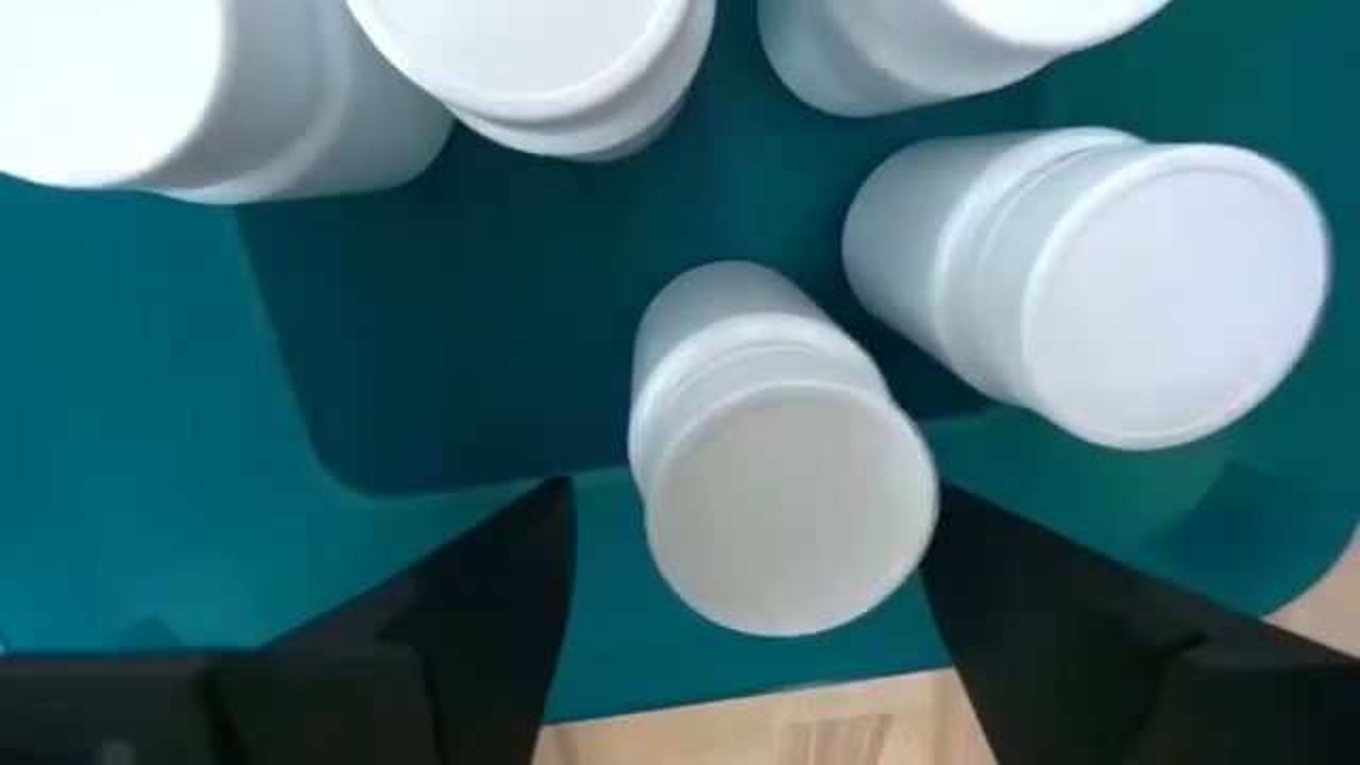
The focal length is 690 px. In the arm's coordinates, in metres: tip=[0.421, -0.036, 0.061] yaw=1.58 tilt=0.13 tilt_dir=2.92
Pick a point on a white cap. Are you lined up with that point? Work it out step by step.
White cap: at (1154, 273)
Where the gripper would land: (749, 509)
Offset right in the image ≈ 0.043 m
Offset up in the image ≈ 0.039 m
Image right, in the arm's axes = (cos(yaw), sin(yaw)) = (cos(1.58), sin(1.58)) = (-0.009, 1.000)
Image up, in the arm's axes = (-sin(yaw), cos(yaw)) = (-1.000, -0.009)
Move = offset right · image right + offset up · image up = 0.043 · (-0.009, 1.000) + 0.039 · (-1.000, -0.009) = (-0.039, 0.043) m
Target = tip + move = (0.421, -0.036) + (-0.039, 0.043) = (0.382, 0.007) m
Length of the move = √((-0.039)² + 0.043²) = 0.058 m
Lined up (within 0.02 m)? 0.058 ≥ 0.02, so no
